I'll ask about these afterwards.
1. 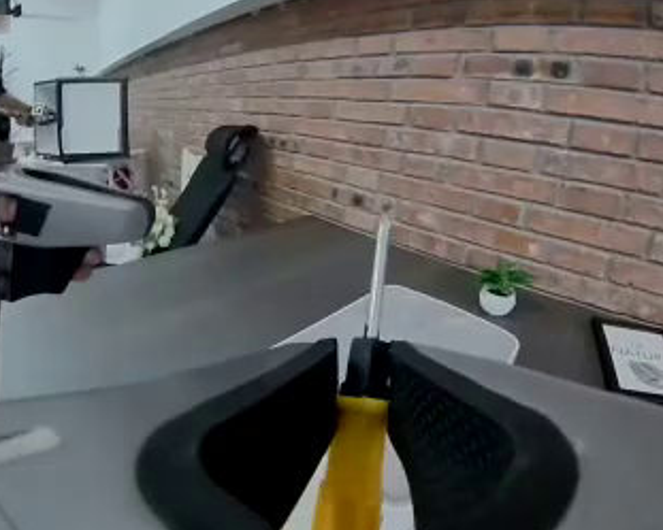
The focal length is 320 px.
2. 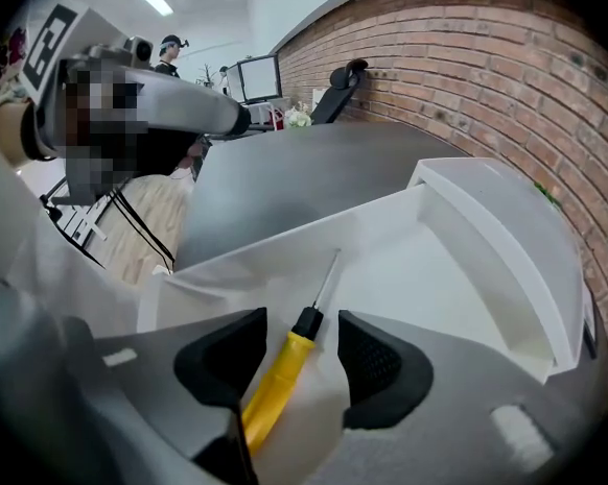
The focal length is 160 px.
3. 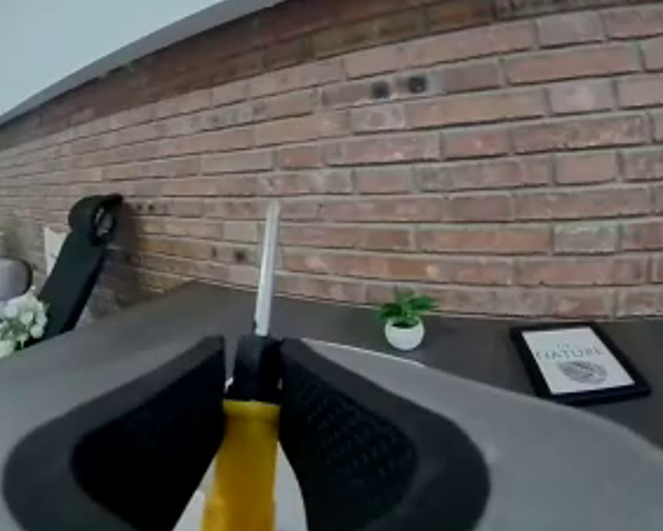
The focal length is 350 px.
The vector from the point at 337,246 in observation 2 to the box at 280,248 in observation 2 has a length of 1.8 inches.
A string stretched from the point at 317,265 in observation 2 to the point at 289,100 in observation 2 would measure 99.2 inches.
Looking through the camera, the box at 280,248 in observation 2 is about 4.3 inches away.
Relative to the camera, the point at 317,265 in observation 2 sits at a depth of 5.2 inches.
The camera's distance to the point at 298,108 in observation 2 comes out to 29.9 inches.
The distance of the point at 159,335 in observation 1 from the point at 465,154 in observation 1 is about 25.7 inches.
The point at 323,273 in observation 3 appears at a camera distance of 31.7 inches.
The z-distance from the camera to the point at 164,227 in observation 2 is 50.3 inches.
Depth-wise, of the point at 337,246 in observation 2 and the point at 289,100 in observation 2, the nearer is the point at 337,246 in observation 2.
